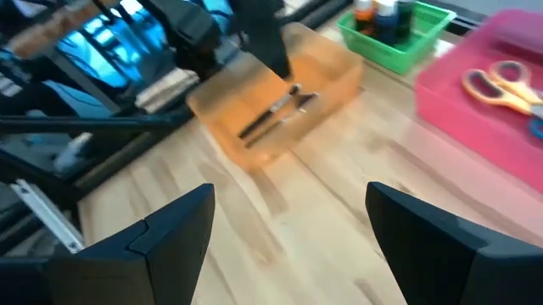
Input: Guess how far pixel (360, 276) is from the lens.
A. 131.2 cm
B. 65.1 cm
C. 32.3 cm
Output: C
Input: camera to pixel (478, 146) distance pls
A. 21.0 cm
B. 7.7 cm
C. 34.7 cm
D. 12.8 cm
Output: C
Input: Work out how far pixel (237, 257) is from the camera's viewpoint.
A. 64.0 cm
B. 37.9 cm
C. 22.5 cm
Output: B
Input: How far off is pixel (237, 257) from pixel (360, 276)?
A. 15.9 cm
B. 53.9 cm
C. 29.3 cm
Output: A
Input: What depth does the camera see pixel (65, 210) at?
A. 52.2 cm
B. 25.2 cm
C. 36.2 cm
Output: A
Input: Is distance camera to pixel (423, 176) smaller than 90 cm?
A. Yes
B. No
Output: A
